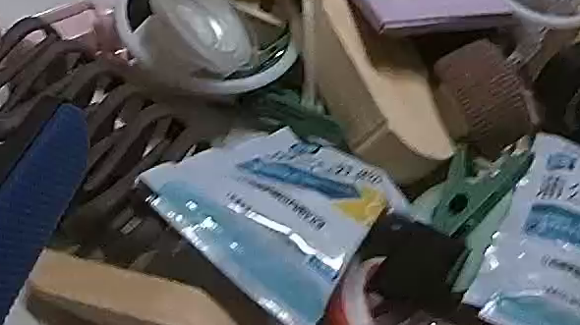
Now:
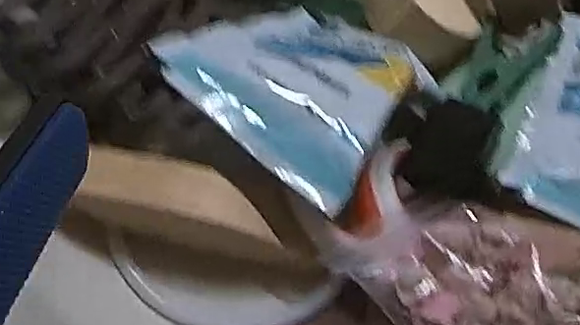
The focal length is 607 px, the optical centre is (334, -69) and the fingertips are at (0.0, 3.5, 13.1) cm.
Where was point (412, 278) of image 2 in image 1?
out of view
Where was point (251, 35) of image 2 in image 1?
[234, 157]
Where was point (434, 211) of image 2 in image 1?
out of view
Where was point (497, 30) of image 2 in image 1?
[471, 153]
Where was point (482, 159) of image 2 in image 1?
[448, 279]
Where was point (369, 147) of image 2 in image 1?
[340, 272]
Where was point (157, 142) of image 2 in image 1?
[145, 263]
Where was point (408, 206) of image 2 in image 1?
[378, 321]
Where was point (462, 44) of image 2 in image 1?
[436, 165]
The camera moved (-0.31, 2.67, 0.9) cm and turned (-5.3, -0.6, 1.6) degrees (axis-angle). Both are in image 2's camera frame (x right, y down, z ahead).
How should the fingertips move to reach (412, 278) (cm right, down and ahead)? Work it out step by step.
Match in image 1: out of view, so can't triangulate
Depth by eye: about 13.7 cm
Right of the camera: about 2.0 cm
Down from the camera: about 8.9 cm
From the fingertips = (right, down, depth) - fingertips = (2.0, 8.9, 13.7) - (0.0, 3.5, 13.1) = (2.0, 5.4, 0.6) cm
Between the fingers? no
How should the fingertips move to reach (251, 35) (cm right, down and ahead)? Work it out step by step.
Match in image 1: (234, 157)
Lens distortion: too large to triangulate
Depth by eye: about 17.6 cm
Right of the camera = (x - centre x) * depth / focal length = (251 - 334) * 17.6 / 607 = -2.4 cm
Down from the camera = (y - centre y) * depth / focal length = (35 - (-69)) * 17.6 / 607 = 3.0 cm
From the fingertips = (right, down, depth) - fingertips = (-2.4, 3.0, 17.6) - (0.0, 3.5, 13.1) = (-2.4, -0.5, 4.5) cm
Between the fingers? no
